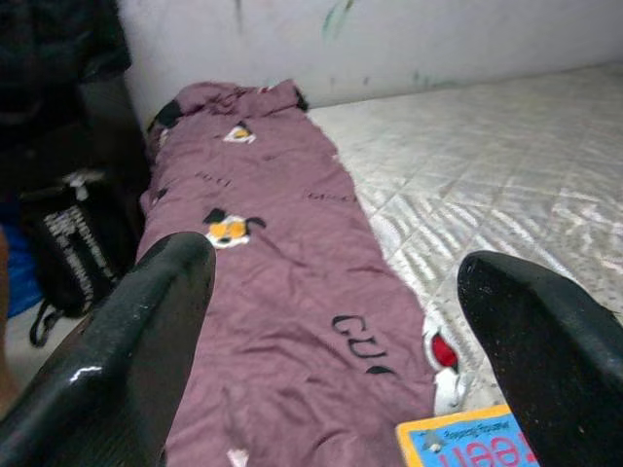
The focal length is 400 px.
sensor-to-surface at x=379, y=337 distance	45.9 cm
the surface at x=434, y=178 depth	83.6 cm
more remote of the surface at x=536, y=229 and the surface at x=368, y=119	the surface at x=368, y=119
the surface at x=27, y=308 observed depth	117.1 cm
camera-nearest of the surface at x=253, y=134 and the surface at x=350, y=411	the surface at x=350, y=411
